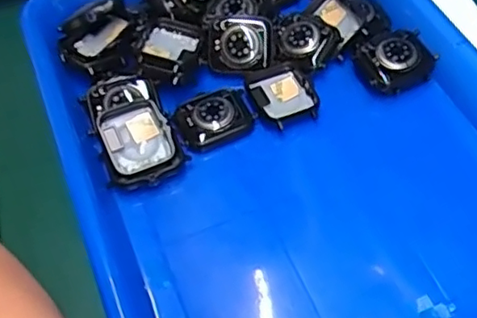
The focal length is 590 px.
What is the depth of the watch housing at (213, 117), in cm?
36.4
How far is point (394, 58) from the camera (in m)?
0.364
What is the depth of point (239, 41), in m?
0.372
